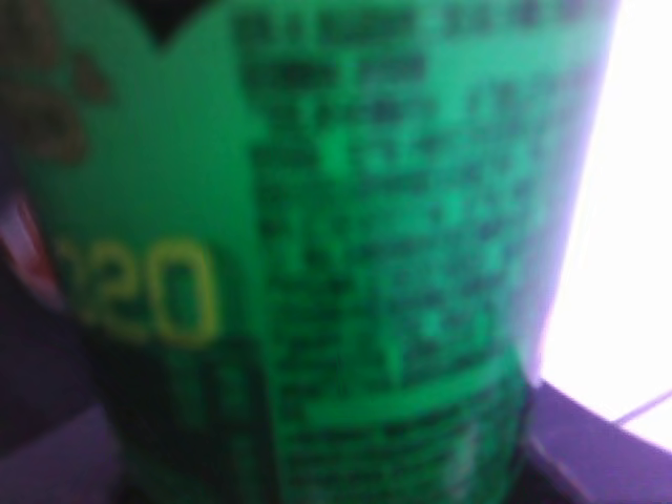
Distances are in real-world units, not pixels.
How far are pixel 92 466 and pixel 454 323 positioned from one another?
4.5cm

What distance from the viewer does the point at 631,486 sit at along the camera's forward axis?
5.5cm

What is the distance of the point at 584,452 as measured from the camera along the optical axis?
0.211 feet

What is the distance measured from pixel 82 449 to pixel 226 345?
0.030 meters

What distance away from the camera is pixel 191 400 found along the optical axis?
0.054 metres

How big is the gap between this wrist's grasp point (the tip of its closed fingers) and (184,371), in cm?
7.1

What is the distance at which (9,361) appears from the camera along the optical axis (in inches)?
11.69

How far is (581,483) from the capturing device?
56mm

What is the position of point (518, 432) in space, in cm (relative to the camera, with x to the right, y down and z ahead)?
(2.3, 2.6, 6.8)

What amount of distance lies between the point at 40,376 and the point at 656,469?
12.96 inches

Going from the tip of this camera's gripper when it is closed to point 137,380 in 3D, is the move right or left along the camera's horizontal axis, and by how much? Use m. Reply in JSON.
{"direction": "left", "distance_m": 0.020}

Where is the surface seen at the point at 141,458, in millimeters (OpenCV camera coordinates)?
(-24, 27, 62)

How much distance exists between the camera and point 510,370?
6.0 centimetres

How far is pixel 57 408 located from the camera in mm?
299

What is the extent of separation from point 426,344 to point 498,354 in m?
0.011

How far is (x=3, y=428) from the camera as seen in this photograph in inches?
10.49

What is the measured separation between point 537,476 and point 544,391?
0.023 metres

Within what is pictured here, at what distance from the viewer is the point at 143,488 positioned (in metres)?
0.058

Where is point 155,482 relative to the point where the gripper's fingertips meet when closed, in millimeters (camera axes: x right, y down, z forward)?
(-20, 3, -62)

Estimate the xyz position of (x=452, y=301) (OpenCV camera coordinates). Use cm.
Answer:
(1.1, 0.7, 5.2)
